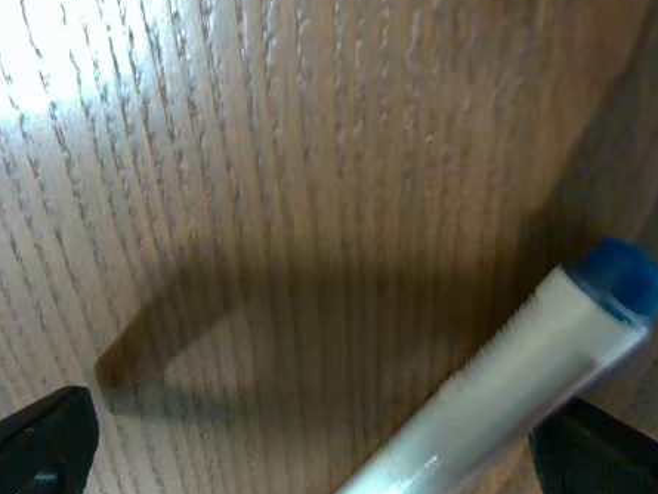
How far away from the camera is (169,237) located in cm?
8.2

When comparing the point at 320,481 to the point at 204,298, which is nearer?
the point at 204,298

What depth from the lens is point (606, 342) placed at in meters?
0.077

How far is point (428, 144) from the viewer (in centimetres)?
7.5

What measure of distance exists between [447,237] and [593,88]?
31 mm

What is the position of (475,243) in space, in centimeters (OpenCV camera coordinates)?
(2.5, -0.1, 8.3)

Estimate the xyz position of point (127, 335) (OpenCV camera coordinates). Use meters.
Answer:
(-0.039, 0.017, 0.091)

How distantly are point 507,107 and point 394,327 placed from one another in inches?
1.69

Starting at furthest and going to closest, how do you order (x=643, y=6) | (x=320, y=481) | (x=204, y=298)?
1. (x=320, y=481)
2. (x=204, y=298)
3. (x=643, y=6)

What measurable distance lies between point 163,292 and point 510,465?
8.4cm

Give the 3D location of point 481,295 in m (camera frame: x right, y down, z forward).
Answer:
(0.027, 0.009, 0.088)

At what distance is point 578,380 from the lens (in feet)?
0.269

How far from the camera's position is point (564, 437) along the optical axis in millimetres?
86

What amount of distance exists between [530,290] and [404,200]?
0.029m

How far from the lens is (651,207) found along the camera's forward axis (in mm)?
80

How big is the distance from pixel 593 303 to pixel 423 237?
1.10 inches

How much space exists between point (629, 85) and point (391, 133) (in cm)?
3.5

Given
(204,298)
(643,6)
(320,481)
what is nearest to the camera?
(643,6)

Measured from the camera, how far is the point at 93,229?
0.267 ft

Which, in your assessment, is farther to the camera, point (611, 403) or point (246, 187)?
point (611, 403)

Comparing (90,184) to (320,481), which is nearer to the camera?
(90,184)

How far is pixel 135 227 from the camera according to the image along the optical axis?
8.1 centimetres

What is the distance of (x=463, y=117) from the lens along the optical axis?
0.073m
